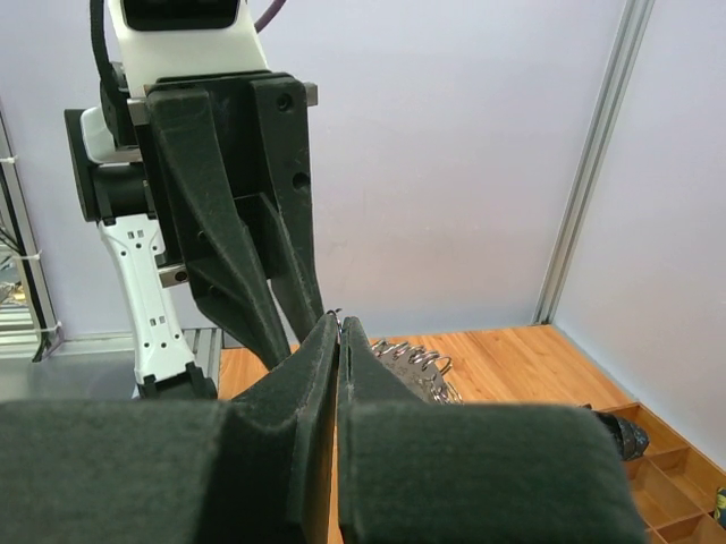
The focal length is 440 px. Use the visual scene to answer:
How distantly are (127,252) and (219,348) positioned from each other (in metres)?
0.35

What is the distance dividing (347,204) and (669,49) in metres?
0.59

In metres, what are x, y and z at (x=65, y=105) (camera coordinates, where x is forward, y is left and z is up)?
(0.643, 0.434, 0.241)

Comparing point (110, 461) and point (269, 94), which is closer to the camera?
point (110, 461)

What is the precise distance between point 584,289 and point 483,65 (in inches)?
19.61

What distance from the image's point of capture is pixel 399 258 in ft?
2.94

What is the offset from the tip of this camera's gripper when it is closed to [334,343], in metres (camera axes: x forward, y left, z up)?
(-0.033, 0.000, 0.000)

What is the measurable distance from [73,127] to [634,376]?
942 mm

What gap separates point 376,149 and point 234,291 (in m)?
0.66

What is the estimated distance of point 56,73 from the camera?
2.049 feet

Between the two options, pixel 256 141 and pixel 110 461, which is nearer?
pixel 110 461

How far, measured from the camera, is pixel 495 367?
32.88 inches

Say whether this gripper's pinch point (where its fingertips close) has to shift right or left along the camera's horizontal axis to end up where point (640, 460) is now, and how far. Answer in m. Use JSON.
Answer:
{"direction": "right", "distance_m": 0.389}

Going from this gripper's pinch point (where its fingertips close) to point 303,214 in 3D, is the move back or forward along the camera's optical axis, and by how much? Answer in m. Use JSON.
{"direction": "forward", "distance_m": 0.036}

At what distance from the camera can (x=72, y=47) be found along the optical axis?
0.62 m

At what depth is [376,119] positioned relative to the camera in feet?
2.50

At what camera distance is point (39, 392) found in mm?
683

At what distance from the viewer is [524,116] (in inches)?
32.34

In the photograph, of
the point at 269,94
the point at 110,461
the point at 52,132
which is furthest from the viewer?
the point at 52,132

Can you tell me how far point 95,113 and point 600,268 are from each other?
880 mm

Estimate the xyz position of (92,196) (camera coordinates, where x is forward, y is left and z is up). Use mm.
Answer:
(487, 297, 81)

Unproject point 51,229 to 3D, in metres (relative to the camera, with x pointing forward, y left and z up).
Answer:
(0.714, 0.503, 0.065)

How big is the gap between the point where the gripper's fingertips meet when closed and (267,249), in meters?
0.07

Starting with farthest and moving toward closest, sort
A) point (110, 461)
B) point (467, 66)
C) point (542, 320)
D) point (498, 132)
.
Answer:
point (542, 320) > point (498, 132) > point (467, 66) > point (110, 461)

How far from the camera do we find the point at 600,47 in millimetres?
794

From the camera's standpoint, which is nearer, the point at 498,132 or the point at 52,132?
the point at 52,132

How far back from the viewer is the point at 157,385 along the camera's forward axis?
0.50 meters
